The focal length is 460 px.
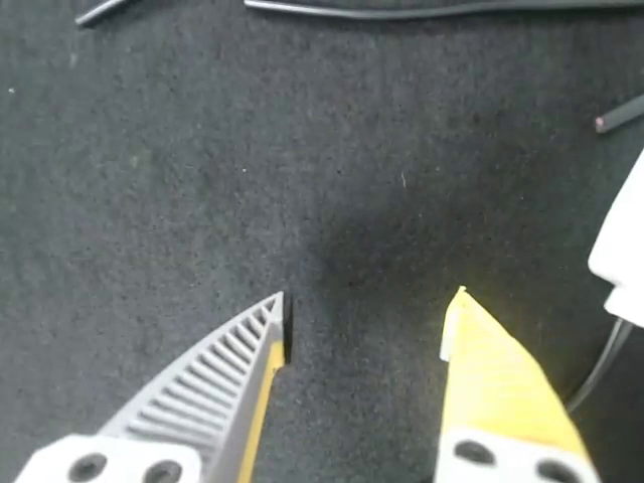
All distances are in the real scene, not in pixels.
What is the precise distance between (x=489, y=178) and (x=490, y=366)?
0.058m

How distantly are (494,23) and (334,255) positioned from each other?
0.077m

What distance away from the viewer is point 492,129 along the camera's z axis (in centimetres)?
12.7

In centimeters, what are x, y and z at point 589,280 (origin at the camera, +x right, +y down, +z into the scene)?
(7.9, 1.3, 13.1)

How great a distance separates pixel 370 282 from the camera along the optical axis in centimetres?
13.7

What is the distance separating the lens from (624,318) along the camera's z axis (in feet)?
0.398

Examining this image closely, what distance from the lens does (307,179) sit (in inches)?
5.28

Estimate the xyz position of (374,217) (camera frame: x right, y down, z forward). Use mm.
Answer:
(19, -5, 134)

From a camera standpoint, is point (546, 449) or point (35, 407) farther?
point (35, 407)

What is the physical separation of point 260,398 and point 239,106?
8.1cm

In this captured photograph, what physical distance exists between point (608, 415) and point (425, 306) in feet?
0.206

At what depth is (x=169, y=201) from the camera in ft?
0.457

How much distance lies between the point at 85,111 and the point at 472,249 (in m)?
0.122

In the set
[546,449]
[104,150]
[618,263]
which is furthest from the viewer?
[104,150]

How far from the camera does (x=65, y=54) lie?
0.445 ft

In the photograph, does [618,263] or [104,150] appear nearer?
[618,263]

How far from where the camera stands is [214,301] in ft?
0.468

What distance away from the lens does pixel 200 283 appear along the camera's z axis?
14.2 centimetres

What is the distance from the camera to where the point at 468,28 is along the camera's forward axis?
0.124 m

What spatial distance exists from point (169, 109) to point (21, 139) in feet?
0.158

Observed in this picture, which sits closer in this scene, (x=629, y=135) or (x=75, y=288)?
(x=629, y=135)

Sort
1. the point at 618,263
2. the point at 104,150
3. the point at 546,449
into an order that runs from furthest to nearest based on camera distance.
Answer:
the point at 104,150 > the point at 618,263 > the point at 546,449

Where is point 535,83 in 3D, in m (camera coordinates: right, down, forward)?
(0.061, -0.041, 0.125)
